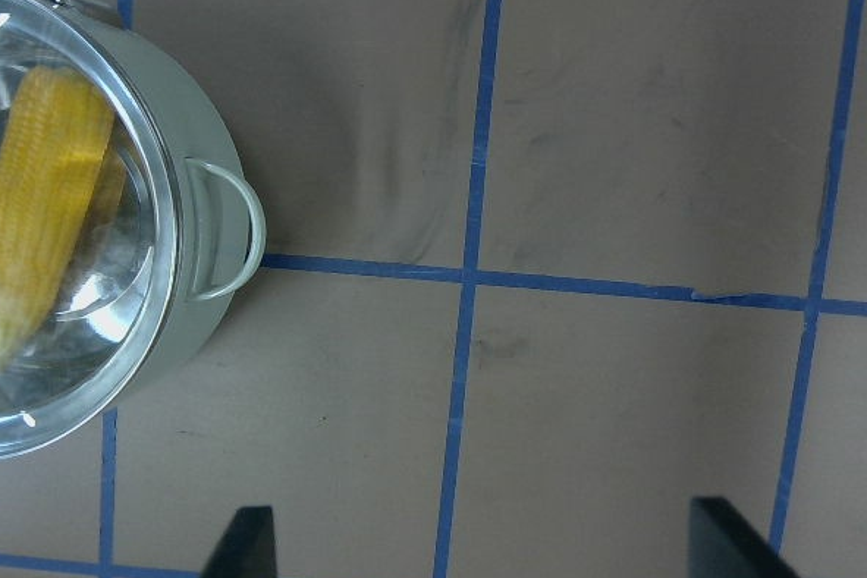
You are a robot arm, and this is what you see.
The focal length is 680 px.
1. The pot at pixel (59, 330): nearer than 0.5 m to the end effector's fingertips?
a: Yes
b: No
a: Yes
